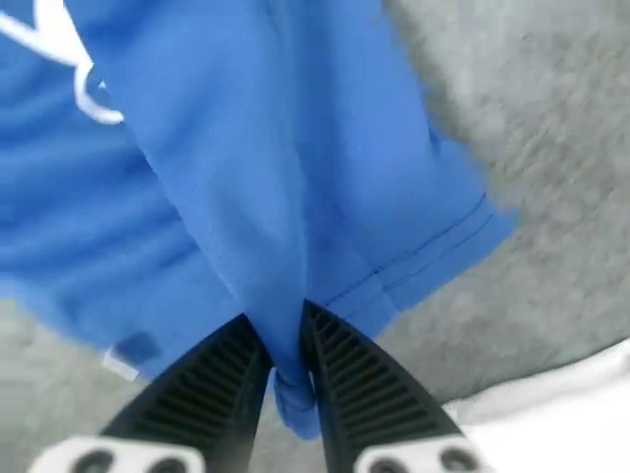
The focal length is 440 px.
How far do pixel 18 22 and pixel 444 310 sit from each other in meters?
0.195

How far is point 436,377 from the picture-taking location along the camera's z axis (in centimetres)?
21.8

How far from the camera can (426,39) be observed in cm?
16.7

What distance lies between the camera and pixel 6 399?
0.202 meters

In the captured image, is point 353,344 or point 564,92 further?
point 564,92

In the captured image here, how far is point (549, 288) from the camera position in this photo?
0.680 ft

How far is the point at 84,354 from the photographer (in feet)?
0.646

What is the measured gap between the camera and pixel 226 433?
86mm

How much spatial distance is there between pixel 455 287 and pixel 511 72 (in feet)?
0.304

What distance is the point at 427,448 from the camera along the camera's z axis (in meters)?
0.076

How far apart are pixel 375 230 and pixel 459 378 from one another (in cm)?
10.0

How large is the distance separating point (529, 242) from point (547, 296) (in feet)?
0.099

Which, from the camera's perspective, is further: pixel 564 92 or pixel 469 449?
pixel 564 92

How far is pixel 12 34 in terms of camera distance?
13.8cm

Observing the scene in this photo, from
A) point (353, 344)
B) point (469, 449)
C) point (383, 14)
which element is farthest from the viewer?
point (383, 14)

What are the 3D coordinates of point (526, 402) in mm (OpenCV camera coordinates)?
(101, 83, 224)

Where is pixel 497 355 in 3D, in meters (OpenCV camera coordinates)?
(0.084, 0.058, 0.217)
